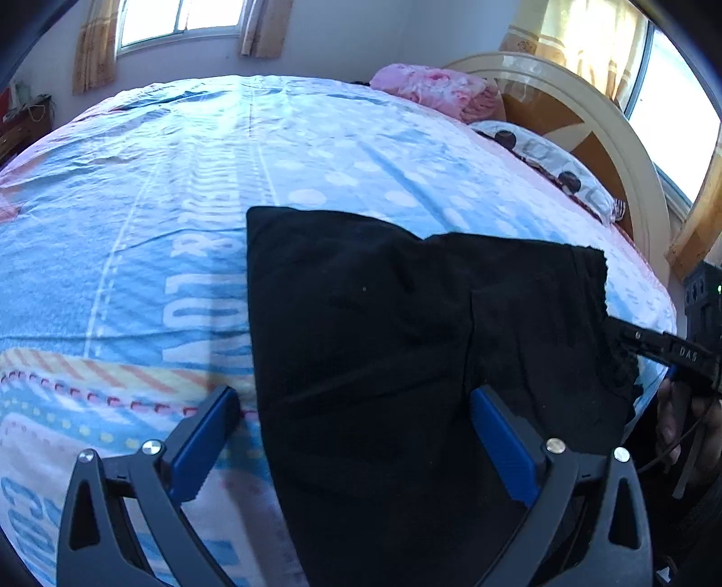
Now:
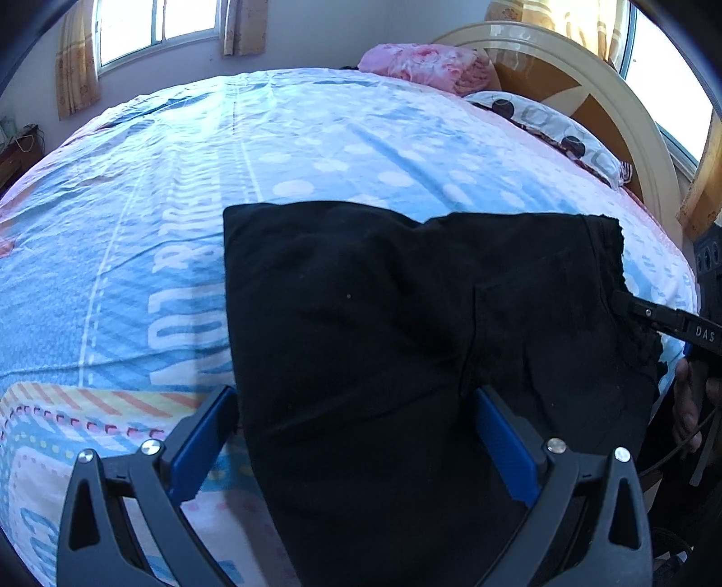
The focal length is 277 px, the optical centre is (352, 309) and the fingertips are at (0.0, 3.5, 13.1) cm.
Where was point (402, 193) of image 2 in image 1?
[406, 213]
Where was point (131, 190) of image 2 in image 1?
[147, 175]
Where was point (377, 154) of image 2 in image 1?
[385, 174]
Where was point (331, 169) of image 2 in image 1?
[342, 183]
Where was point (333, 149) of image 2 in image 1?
[344, 164]
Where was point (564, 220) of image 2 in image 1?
[552, 247]
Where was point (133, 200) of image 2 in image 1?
[149, 185]
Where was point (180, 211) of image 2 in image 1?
[198, 203]
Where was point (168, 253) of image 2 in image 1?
[187, 240]
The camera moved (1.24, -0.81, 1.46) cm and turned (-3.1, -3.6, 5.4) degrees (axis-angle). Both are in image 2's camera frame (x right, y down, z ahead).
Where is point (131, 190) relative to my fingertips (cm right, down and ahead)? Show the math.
In image 1: (147, 175)
Lens distortion: too large to triangulate
Depth by eye ~ 18.7 cm
Right of the camera ~ -21.6 cm
Down from the camera ~ -11.6 cm
From the fingertips = (right, down, depth) - fingertips = (-21.6, -11.6, 18.7) - (0.0, 3.5, 13.1) = (-21.6, -15.1, 5.6) cm
If I closed now, would that point be between the fingertips? no
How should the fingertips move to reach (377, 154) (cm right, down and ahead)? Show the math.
In image 1: (385, 174)
Lens distortion: too large to triangulate
Depth by eye ~ 25.3 cm
Right of the camera ~ 2.6 cm
Down from the camera ~ -15.9 cm
From the fingertips = (right, down, depth) - fingertips = (2.6, -15.9, 25.3) - (0.0, 3.5, 13.1) = (2.6, -19.4, 12.2) cm
If I closed now, would that point be between the fingertips? no
